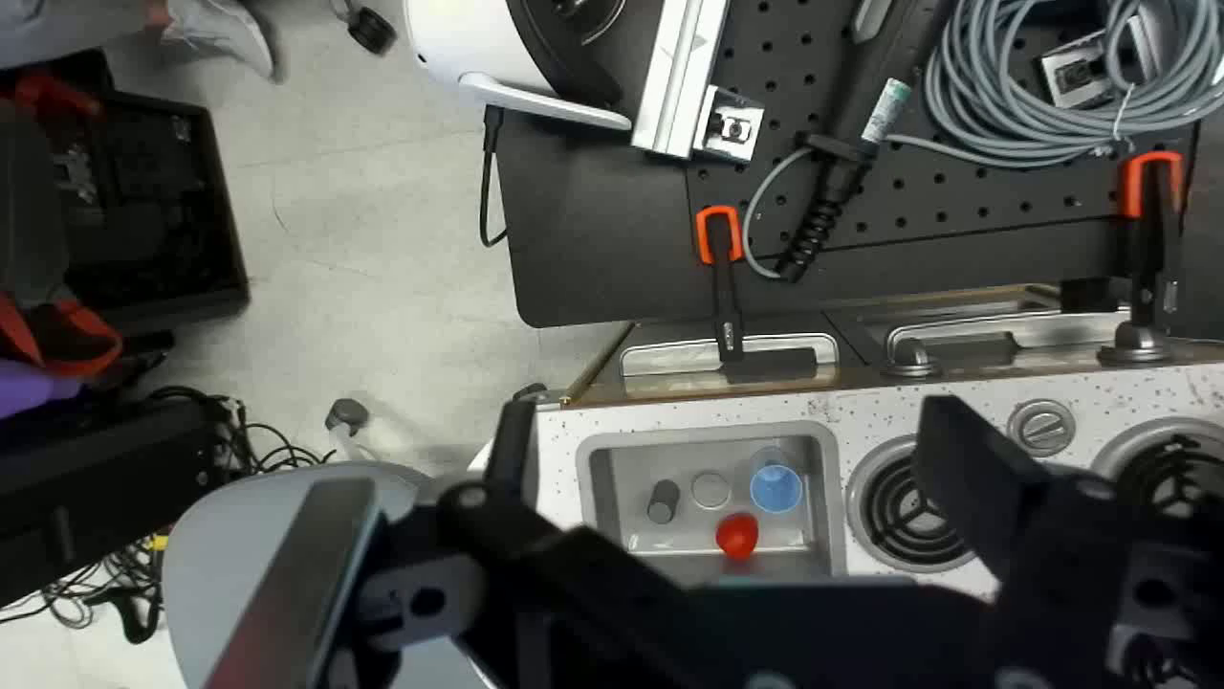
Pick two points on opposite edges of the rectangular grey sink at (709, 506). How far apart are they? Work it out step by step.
Physical size: about 25.6 cm
Opposite edges: (583, 515), (841, 498)
Apparent size = sqrt((841 - 583)^2 + (515 - 498)^2) = 259 px
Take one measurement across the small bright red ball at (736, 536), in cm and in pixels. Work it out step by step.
Physical size: about 5.0 cm
Opposite edges: (736, 513), (736, 561)
Apparent size = 561 - 513 = 48 px
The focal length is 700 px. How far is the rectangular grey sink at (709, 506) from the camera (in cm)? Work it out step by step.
Distance from the camera = focal length * physical size / apparent size = 700 * 25.6 / 259 = 69.2 cm
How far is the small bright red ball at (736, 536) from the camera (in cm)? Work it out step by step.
Distance from the camera = focal length * physical size / apparent size = 700 * 5.0 / 48 = 72.9 cm
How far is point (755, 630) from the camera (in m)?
0.08
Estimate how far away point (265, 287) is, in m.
1.40
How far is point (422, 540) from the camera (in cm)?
11.1
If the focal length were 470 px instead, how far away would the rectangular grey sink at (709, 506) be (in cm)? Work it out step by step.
Distance from the camera = focal length * physical size / apparent size = 470 * 25.6 / 259 = 46.5 cm
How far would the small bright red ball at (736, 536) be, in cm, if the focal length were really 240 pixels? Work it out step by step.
Distance from the camera = focal length * physical size / apparent size = 240 * 5.0 / 48 = 25.0 cm
